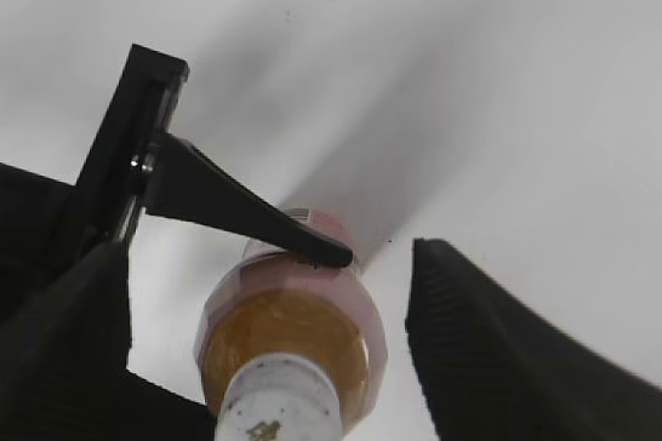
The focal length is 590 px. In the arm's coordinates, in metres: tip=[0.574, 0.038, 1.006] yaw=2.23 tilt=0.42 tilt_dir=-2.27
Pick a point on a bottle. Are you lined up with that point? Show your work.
Bottle: pixel (292, 331)
Going straight down, the gripper lands at: (289, 233)
Gap right in the picture ~ 0.002 m
Gap up in the picture ~ -0.027 m
Picture right, in the arm's axes = (cos(yaw), sin(yaw)) = (cos(2.23), sin(2.23)) = (-0.612, 0.790)
Picture up, in the arm's axes = (-sin(yaw), cos(yaw)) = (-0.790, -0.612)
Move = gap right * picture right + gap up * picture up = 0.002 * (-0.612, 0.790) + (-0.027) * (-0.790, -0.612) = (0.020, 0.018) m
Goal = tip + move = (0.574, 0.038) + (0.020, 0.018) = (0.594, 0.056) m
Distance to move = sqrt(0.020**2 + 0.018**2) = 0.027 m
Lined up (within 0.02 m)? 0.027 >= 0.02, so no
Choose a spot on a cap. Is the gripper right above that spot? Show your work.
Cap: pixel (280, 427)
Going straight down, the gripper lands at: (289, 233)
Gap right in the picture ~ 0.000 m
Gap up in the picture ~ -0.041 m
Picture right, in the arm's axes = (cos(yaw), sin(yaw)) = (cos(2.23), sin(2.23)) = (-0.612, 0.790)
Picture up, in the arm's axes = (-sin(yaw), cos(yaw)) = (-0.790, -0.612)
Move = gap right * picture right + gap up * picture up = 0.000 * (-0.612, 0.790) + (-0.041) * (-0.790, -0.612) = (0.032, 0.025) m
Goal = tip + move = (0.574, 0.038) + (0.032, 0.025) = (0.606, 0.063) m
Distance to move = sqrt(0.032**2 + 0.025**2) = 0.041 m
Lined up (within 0.02 m)? 0.041 >= 0.02, so no
